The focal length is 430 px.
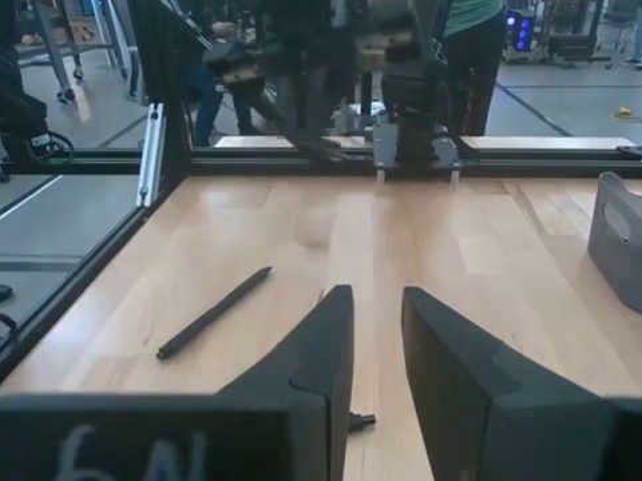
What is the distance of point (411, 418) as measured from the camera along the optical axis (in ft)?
0.95

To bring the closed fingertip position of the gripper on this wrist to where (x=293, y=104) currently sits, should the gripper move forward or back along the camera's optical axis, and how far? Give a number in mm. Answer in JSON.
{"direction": "forward", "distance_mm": 243}

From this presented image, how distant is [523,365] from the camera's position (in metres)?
0.07

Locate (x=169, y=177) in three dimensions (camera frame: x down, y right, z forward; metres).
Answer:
(-0.094, -0.224, 0.654)

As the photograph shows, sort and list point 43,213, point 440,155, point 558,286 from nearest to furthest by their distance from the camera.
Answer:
1. point 558,286
2. point 440,155
3. point 43,213

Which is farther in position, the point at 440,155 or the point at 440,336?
the point at 440,155

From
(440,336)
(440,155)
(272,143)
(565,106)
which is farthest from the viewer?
(565,106)

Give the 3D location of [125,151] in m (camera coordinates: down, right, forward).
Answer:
(-0.143, -0.313, 0.708)

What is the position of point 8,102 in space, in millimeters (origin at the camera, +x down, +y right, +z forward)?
(-197, -445, 634)

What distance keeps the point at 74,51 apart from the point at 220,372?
215.82 inches

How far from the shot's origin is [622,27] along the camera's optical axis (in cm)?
461.6

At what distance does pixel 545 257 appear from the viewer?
1.474ft

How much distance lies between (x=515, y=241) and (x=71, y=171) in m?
0.66

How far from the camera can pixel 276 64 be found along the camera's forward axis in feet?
1.13

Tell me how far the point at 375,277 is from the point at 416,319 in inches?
13.40

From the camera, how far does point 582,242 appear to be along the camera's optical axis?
1.539ft

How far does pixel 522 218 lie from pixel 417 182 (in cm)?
16.1

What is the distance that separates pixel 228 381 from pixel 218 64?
258 millimetres

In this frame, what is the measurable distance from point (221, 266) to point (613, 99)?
15.177 feet

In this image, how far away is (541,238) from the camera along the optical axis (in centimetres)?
48.2

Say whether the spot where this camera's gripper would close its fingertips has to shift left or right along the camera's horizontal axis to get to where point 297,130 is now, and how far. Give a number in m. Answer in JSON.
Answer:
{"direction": "left", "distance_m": 0.034}

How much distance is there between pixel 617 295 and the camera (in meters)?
0.39

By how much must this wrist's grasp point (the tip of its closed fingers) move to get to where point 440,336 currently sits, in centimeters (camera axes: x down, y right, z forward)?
(0.0, 0.6, -2.9)

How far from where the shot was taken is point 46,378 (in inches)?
13.22

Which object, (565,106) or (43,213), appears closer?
(43,213)

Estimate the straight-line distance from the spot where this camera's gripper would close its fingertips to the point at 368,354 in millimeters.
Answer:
244

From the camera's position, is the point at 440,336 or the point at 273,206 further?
the point at 273,206
